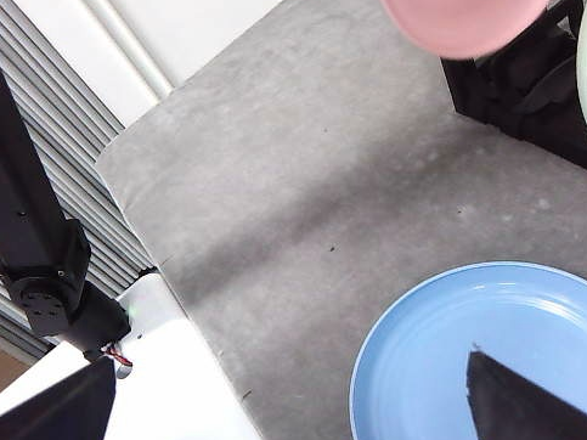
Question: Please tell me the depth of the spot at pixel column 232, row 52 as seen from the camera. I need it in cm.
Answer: ~87.8 centimeters

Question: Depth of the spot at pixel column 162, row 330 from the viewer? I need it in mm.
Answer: ~564 millimeters

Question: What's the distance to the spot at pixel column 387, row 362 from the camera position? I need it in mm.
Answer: ~412 millimeters

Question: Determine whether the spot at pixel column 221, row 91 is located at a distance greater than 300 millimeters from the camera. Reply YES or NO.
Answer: YES

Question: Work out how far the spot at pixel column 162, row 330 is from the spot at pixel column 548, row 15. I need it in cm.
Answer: ~46.8 centimeters

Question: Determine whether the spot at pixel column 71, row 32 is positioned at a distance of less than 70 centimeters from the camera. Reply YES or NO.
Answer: NO

